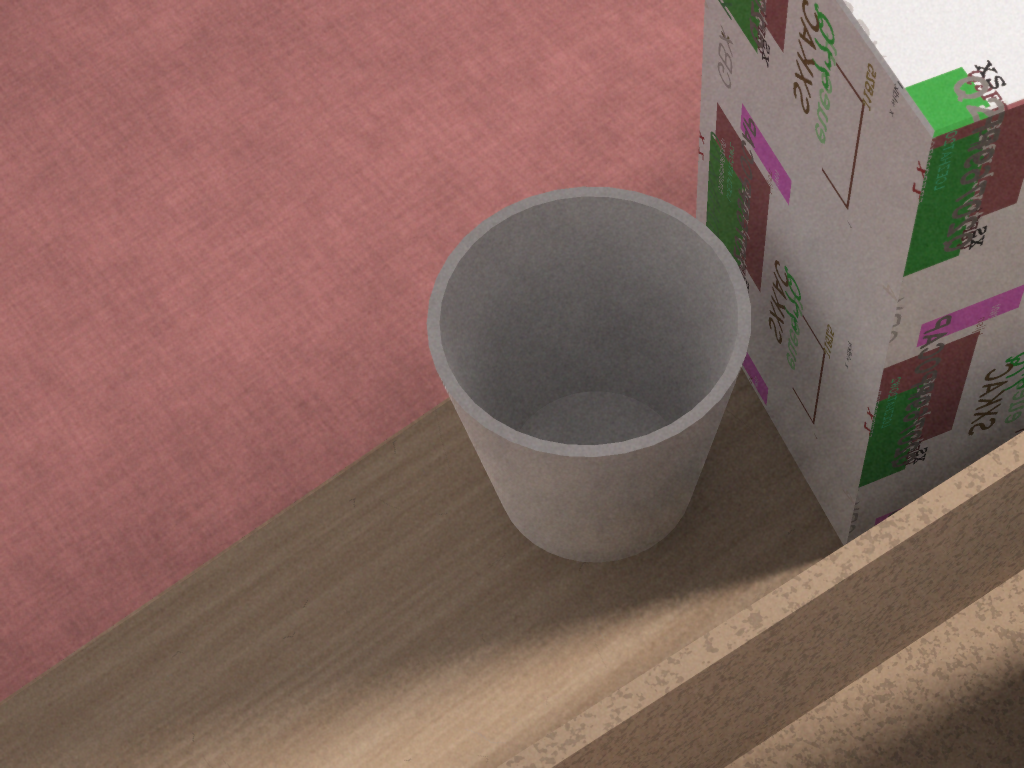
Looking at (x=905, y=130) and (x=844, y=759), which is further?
(x=844, y=759)

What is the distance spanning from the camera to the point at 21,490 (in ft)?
5.089

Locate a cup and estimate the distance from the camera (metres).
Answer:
(591, 362), 0.486 metres

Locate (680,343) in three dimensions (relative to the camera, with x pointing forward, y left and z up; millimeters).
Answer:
(463, -43, 10)

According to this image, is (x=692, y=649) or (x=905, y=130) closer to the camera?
(x=905, y=130)

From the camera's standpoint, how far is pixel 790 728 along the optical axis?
0.443 m

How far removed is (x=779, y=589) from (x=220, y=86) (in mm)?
1472

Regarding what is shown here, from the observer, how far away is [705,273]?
437mm

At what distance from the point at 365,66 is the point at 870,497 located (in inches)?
54.76

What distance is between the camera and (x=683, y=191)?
1.675 metres

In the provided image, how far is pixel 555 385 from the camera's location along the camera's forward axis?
490 mm

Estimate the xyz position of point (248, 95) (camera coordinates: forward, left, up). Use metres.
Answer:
(1.768, 0.256, 0.280)

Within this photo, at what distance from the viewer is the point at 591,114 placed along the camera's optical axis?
1.729m

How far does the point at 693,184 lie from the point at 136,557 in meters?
0.604

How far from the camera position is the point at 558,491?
426 mm

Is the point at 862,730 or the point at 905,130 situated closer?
the point at 905,130

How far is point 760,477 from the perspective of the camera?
48.3cm

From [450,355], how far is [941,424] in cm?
11.7
